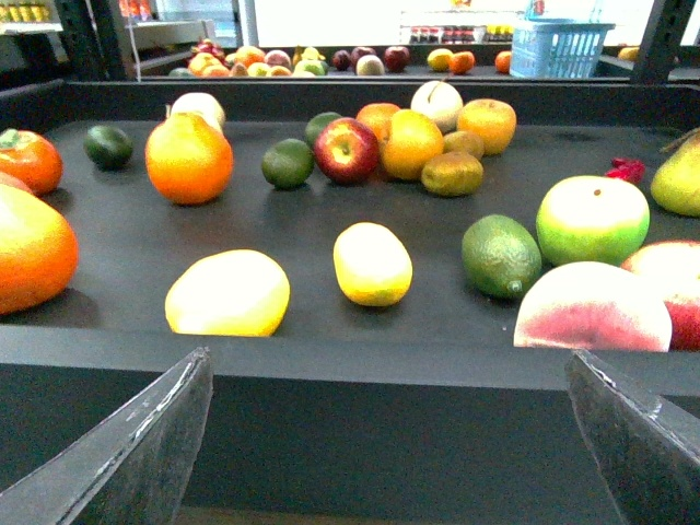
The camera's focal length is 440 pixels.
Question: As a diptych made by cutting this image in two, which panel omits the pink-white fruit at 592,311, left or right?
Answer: left

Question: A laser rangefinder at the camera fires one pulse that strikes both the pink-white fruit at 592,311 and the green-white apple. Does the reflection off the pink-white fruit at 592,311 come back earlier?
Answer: yes

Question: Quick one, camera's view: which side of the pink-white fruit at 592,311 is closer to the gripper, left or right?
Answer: left

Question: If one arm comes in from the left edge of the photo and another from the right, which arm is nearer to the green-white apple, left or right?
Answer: right

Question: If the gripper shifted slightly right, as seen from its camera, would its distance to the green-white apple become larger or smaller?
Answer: smaller

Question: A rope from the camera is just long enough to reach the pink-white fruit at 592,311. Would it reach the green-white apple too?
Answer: no

